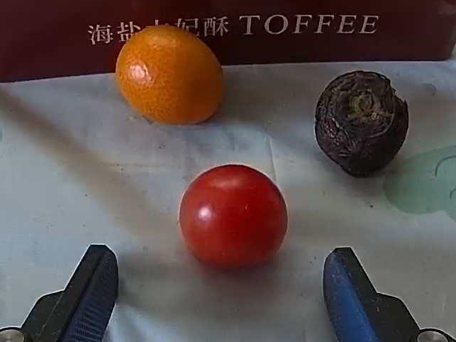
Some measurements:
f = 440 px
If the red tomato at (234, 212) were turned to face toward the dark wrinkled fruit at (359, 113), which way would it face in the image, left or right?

right

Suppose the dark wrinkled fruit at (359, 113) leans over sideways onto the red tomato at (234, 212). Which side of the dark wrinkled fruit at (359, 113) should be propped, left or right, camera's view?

left

